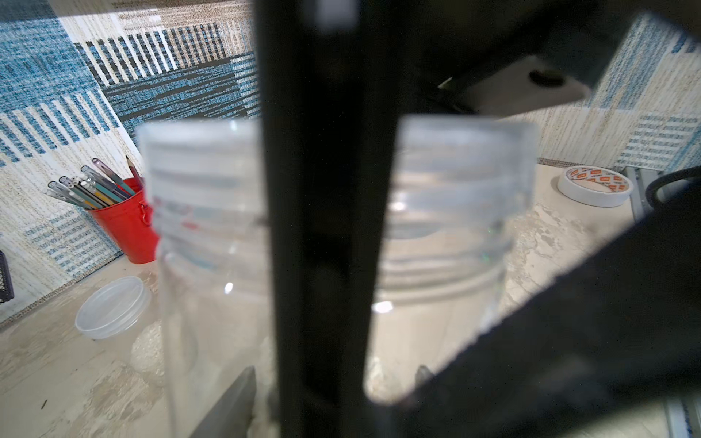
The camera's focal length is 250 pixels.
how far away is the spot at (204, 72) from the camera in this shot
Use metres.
0.526m
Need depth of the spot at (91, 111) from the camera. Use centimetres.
41.1cm
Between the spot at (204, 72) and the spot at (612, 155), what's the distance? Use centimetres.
86.3cm
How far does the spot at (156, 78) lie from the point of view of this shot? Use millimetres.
466mm
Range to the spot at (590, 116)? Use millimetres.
493mm
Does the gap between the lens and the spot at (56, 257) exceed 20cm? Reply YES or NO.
YES
